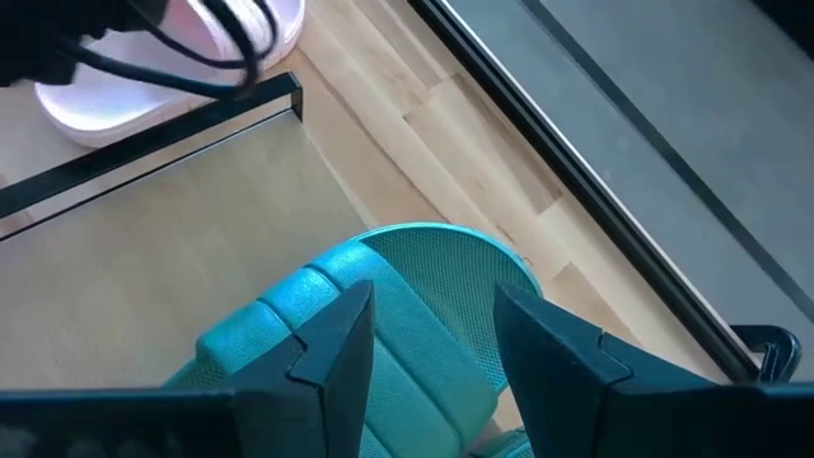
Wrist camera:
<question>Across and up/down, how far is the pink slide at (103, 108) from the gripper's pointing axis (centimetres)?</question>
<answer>Shift 26.5 cm left and 3.0 cm up.</answer>
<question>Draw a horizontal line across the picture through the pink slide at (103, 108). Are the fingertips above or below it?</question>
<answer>The fingertips appear below the pink slide at (103, 108) in the picture.</answer>
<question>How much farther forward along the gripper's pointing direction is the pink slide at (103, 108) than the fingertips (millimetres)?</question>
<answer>Roughly 262 mm.</answer>
